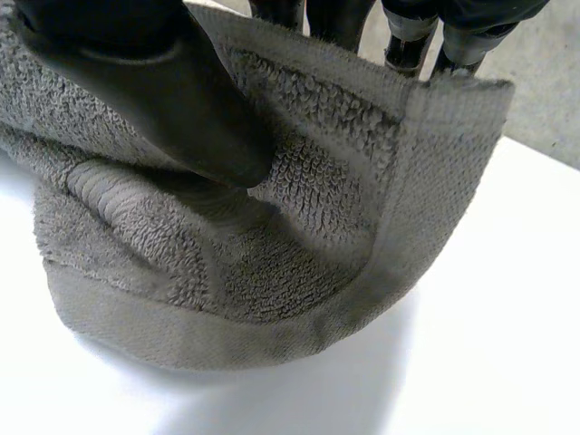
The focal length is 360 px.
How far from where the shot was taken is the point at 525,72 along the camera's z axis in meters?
0.528

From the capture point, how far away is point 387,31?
2.034 feet

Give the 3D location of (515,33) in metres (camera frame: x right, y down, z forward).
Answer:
(0.335, -0.266, 0.519)

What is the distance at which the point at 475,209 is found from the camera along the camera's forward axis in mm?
410

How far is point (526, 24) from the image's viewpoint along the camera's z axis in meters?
0.507

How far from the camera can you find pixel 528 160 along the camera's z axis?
0.511 m

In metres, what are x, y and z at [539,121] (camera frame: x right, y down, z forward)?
(0.385, -0.141, 0.539)

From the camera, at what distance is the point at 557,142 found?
535 mm

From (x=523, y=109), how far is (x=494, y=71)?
0.074 m

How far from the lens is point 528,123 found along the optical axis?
0.547 meters

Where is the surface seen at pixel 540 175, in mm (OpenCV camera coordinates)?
(349, -54, 487)

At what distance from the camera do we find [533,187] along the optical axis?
1.509ft

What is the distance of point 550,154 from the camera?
0.545 meters
